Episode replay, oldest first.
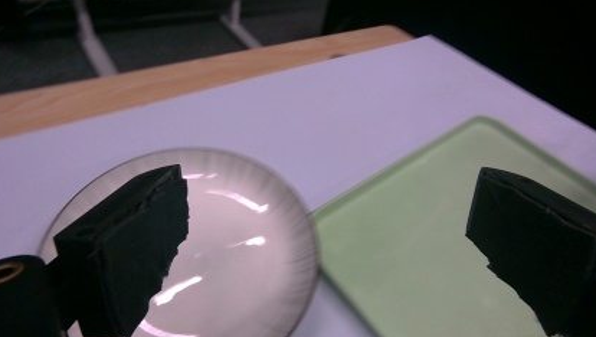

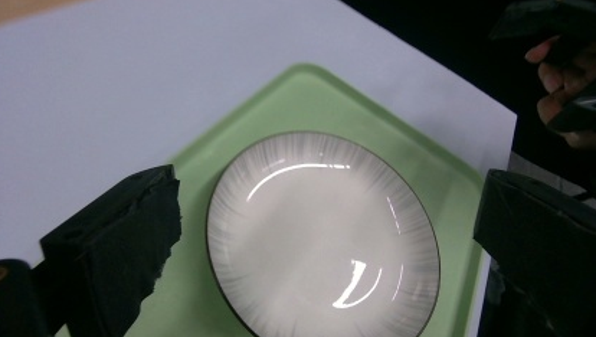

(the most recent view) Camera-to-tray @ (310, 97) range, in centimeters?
The depth is 35 cm.
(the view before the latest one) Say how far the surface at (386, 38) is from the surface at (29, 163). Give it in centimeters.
The distance is about 64 cm.
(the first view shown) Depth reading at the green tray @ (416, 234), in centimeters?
The green tray @ (416, 234) sits about 30 cm away.
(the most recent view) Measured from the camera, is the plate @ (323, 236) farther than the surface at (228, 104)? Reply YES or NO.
NO.
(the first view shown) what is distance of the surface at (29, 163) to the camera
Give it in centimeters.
27 cm from the camera.
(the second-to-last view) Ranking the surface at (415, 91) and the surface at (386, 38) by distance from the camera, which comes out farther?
That's the surface at (386, 38).
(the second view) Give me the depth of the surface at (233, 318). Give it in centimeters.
21 cm.
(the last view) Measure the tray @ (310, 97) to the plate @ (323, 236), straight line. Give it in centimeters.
About 17 cm apart.
